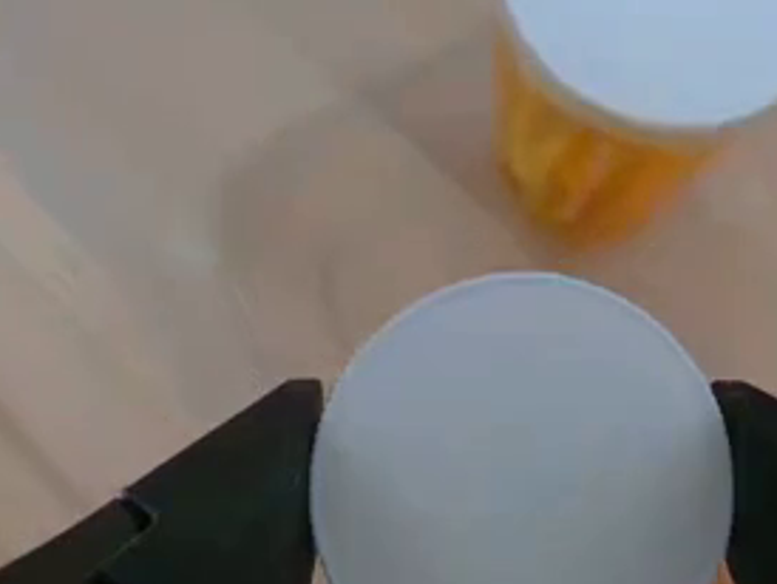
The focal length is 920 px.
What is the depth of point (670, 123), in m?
0.115
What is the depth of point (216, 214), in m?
0.185
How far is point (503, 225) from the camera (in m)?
0.184
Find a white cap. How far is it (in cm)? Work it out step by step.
Location: (523, 489)
Endpoints: (313, 490), (730, 490)
Span in the image = 730 − 313 = 417 px
Real span ≈ 4.3 cm
Depth = focal length × real span ÷ span in the image = 920 × 4.3 ÷ 417 = 9.5 cm
